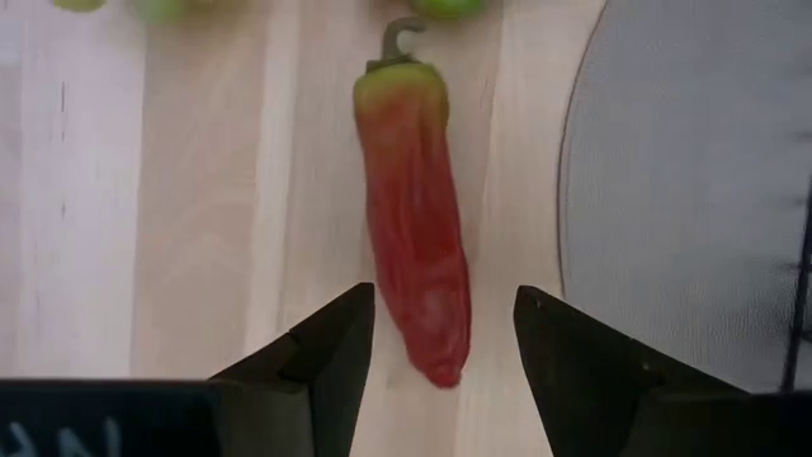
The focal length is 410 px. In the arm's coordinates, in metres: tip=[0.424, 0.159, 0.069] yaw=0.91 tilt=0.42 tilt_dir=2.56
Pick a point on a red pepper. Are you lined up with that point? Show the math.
Red pepper: at (412, 221)
Spot straight below the gripper: (441, 289)
Gap right in the image ≈ -0.010 m
Gap up in the image ≈ 0.025 m
Image right, in the arm's axes = (cos(yaw), sin(yaw)) = (cos(0.91), sin(0.91)) = (0.614, 0.790)
Image up, in the arm's axes = (-sin(yaw), cos(yaw)) = (-0.790, 0.614)
Move = gap right × image right + gap up × image up = -0.010 × (0.614, 0.790) + 0.025 × (-0.790, 0.614) = (-0.026, 0.007) m
Goal = tip + move = (0.424, 0.159) + (-0.026, 0.007) = (0.398, 0.166) m
Distance to move = √((-0.026)² + 0.007²) = 0.027 m
Lined up (within 0.02 m)? 0.027 ≥ 0.02, so no
